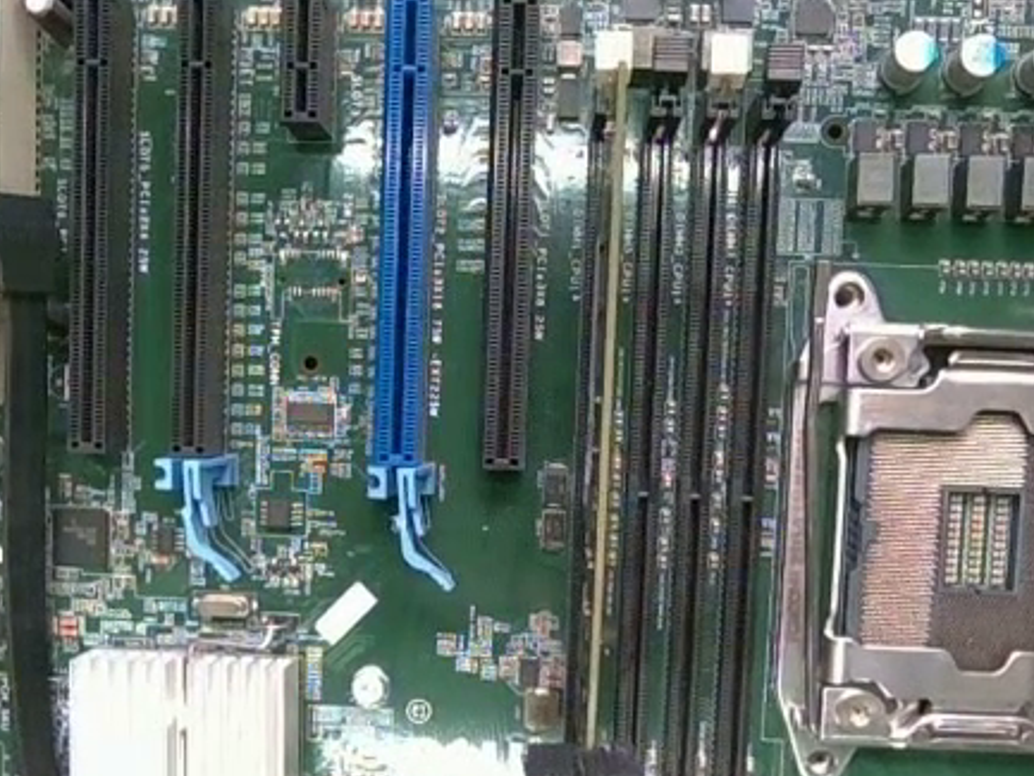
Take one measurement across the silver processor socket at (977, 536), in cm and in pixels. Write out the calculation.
Real size ≈ 8.3 cm
Opposite edges: (965, 747), (990, 330)
Size in pixels = √((990 − 965)² + (747 − 330)²) = 418 px
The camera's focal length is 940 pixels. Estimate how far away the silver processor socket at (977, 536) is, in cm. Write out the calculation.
Depth = focal length × real size / size in pixels = 940 × 8.3 / 418 = 18.7 cm
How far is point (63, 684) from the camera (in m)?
0.198
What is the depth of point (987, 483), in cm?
18.7
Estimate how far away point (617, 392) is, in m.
0.189
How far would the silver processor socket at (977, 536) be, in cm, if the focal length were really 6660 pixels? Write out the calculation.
Depth = focal length × real size / size in pixels = 6660 × 8.3 / 418 = 132.2 cm
